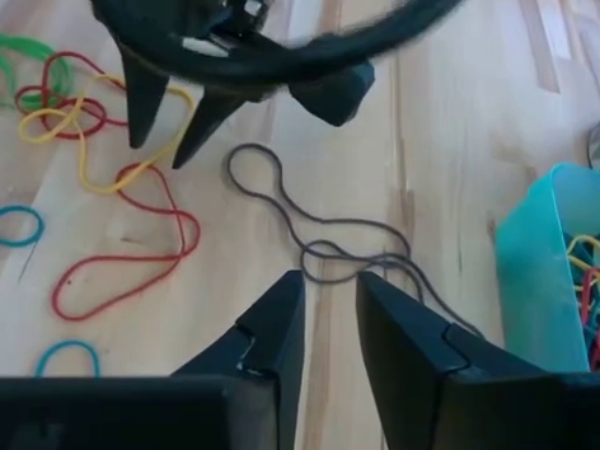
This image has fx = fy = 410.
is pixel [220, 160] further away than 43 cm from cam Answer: Nope.
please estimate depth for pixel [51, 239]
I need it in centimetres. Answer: About 23.9 cm.
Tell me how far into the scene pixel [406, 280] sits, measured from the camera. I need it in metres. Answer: About 0.273 m.
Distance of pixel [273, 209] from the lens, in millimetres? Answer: About 276 mm.
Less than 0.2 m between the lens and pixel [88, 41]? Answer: Nope.
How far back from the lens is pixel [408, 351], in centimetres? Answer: About 7.1 cm.
